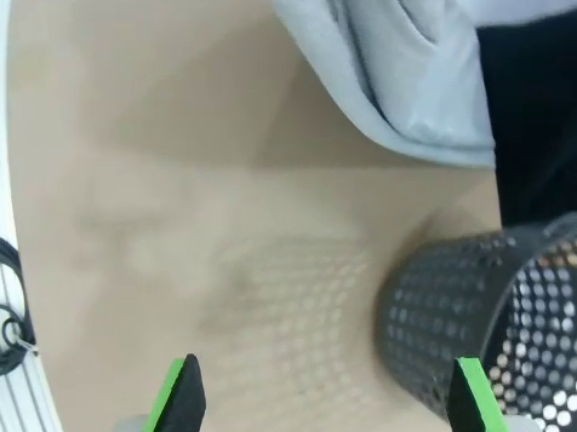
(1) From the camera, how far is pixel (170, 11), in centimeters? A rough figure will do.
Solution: 42 centimeters
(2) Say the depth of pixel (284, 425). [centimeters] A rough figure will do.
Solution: 45 centimeters
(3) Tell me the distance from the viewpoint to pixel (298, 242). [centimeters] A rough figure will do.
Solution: 46 centimeters
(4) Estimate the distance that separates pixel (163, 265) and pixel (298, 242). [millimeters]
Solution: 143 millimeters
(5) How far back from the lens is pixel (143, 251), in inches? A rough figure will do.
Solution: 16 inches
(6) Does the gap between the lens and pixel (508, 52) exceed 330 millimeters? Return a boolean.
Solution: True
